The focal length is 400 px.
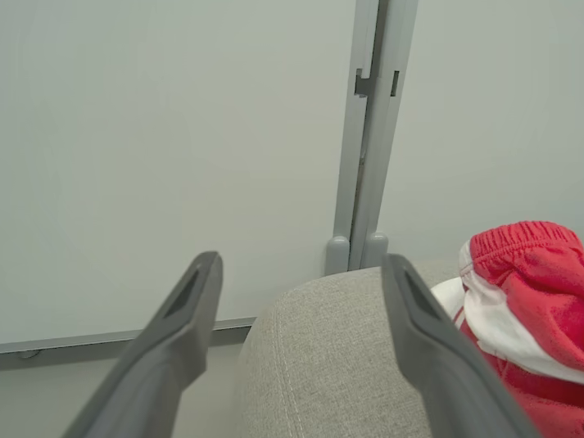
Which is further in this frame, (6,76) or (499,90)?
(499,90)

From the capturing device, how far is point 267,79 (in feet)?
1.77

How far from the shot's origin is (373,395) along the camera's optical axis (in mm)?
263

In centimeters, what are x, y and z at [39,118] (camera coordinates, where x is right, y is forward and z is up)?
(-31.6, 49.7, 12.6)

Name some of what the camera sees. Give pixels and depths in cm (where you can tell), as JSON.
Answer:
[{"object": "grey upright post", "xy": [373, 101], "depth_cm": 59.4}, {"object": "clothing", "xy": [581, 332]}]

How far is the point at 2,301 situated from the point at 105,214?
223 millimetres

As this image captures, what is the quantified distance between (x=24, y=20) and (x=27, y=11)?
10mm

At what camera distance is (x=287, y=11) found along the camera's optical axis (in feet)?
1.67

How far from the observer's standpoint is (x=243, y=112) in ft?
1.81

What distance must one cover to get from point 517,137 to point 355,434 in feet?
1.94

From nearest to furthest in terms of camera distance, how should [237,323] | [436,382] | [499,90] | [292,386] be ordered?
1. [436,382]
2. [292,386]
3. [499,90]
4. [237,323]

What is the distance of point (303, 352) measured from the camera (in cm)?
31.2

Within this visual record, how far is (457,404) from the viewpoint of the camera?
6.7 centimetres

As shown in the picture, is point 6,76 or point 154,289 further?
point 154,289

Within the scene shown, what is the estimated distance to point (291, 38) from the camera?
52.4 centimetres

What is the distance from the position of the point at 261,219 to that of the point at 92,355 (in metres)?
0.41

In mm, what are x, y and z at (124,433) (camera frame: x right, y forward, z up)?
(-27, 63, -35)

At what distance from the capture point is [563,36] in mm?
593
